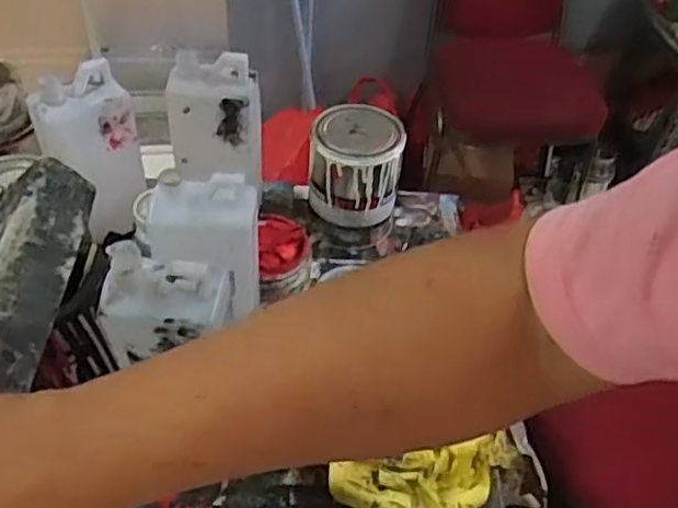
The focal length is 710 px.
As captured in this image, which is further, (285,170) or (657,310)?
(285,170)

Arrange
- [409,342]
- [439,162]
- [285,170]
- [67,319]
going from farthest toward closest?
[439,162]
[285,170]
[67,319]
[409,342]

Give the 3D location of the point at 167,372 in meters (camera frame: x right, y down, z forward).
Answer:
(-0.070, 0.048, 0.286)

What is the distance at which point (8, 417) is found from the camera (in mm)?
270

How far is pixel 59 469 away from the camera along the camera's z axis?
0.26 metres

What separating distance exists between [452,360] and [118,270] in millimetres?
324

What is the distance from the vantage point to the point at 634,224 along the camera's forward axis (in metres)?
0.29

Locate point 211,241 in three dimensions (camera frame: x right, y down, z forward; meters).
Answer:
(-0.113, -0.011, 0.632)

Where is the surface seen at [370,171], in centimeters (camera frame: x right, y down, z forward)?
(3.6, -9.3, 80.5)

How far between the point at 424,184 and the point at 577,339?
1.88 metres

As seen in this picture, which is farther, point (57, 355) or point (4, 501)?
point (57, 355)

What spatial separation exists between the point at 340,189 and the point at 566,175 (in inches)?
66.20

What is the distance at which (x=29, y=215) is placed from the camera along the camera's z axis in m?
0.37

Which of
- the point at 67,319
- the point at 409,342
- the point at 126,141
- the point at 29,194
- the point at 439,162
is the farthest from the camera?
the point at 439,162

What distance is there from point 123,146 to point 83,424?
1.827ft

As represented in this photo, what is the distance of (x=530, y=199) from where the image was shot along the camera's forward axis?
2.19 meters

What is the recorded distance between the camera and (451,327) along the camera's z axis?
0.31 meters

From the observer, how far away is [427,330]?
0.31 metres

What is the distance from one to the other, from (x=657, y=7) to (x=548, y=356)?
86.40 inches

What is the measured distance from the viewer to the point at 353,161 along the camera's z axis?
0.80m

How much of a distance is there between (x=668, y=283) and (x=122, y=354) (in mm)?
445

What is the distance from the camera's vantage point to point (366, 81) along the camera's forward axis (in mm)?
2226

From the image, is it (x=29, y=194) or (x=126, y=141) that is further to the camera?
(x=126, y=141)
